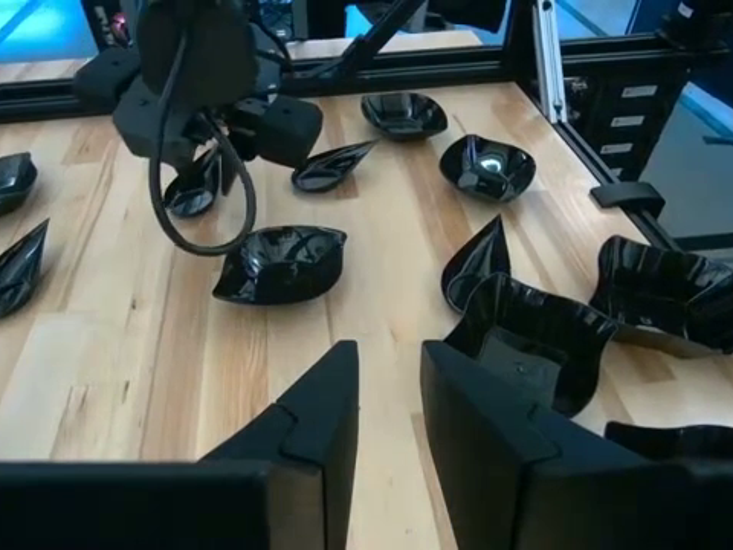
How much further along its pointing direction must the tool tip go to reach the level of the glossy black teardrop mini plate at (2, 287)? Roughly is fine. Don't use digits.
twenty-six centimetres

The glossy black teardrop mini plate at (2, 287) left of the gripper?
yes

